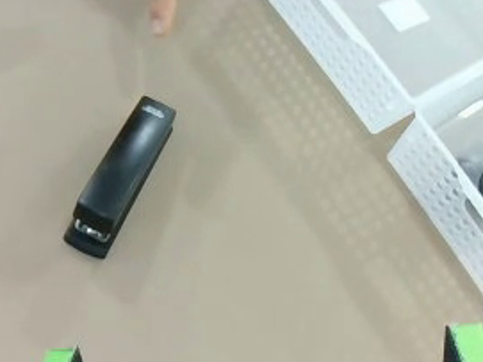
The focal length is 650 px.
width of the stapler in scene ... 3.2 centimetres
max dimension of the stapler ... 11.9 centimetres
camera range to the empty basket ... 54.6 centimetres
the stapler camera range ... 42.1 centimetres
